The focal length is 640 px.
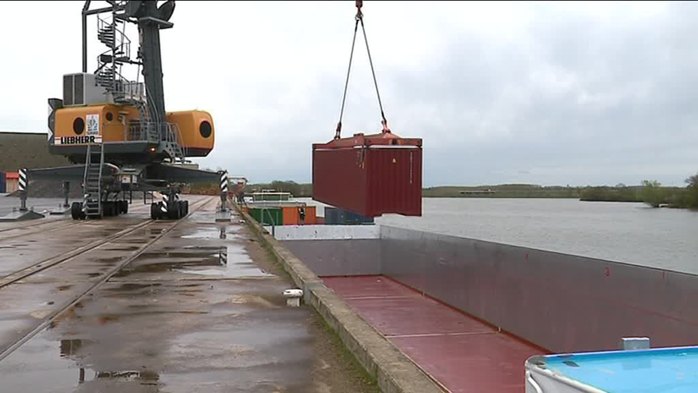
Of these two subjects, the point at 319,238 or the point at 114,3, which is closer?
the point at 114,3

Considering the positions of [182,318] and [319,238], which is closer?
[182,318]

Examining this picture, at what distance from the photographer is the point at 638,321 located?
469 inches

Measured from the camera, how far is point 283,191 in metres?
49.8

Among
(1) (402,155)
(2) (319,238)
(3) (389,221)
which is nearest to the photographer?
(1) (402,155)

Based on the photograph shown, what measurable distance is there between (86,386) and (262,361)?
1.31 metres

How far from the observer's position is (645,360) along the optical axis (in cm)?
328

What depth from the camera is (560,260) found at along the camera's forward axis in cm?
1493

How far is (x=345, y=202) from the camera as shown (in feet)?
48.0

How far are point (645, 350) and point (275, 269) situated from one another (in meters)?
7.64

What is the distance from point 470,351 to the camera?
1744cm

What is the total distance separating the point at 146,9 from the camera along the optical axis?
78.3 ft

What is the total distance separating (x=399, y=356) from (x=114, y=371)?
2.13 m

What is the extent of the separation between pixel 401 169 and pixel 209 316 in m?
6.75

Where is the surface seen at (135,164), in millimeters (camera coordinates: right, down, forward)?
(-8221, -1246, 24484)

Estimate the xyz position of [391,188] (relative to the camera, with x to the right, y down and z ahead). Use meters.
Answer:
(0.86, -0.16, 12.91)

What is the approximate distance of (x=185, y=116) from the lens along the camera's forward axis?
24922 mm

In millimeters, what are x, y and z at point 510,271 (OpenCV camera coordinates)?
(4460, 2056, 17531)

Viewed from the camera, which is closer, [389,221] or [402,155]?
[402,155]

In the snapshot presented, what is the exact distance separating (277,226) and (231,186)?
29255 millimetres

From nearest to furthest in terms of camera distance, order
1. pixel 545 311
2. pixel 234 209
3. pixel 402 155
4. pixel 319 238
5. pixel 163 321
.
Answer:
pixel 163 321, pixel 402 155, pixel 545 311, pixel 319 238, pixel 234 209

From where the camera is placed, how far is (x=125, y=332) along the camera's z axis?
596 centimetres

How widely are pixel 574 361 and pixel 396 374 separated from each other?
1.35 meters
